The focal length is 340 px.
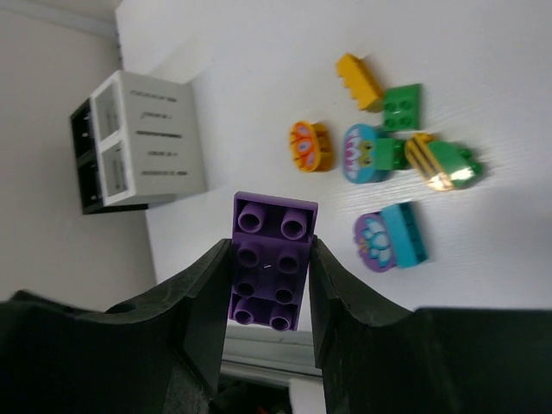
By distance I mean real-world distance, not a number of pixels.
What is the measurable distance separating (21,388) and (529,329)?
5.1cm

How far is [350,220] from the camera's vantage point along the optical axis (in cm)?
40.3

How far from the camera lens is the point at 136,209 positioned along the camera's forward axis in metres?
0.699

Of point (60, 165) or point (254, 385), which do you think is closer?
point (254, 385)

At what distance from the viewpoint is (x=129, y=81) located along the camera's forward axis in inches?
19.73

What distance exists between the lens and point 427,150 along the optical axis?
0.310 m

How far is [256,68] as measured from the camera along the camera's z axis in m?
0.486

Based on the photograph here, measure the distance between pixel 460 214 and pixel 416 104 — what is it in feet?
0.377

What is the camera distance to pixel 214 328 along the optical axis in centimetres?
10.5

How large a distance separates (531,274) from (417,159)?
14.0 cm

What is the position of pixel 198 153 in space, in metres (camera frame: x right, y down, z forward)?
(-0.145, -0.088, 0.578)

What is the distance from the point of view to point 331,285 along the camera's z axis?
91 mm

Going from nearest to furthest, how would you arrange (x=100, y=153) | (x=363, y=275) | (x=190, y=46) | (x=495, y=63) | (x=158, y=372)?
(x=158, y=372)
(x=495, y=63)
(x=363, y=275)
(x=100, y=153)
(x=190, y=46)

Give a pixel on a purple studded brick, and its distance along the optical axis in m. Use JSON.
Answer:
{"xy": [270, 269], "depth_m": 0.134}

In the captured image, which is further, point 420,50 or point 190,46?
point 190,46

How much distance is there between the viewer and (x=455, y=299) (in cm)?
33.2

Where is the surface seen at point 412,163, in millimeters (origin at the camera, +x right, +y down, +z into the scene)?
(123, -39, 321)

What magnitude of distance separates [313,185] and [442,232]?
0.537ft
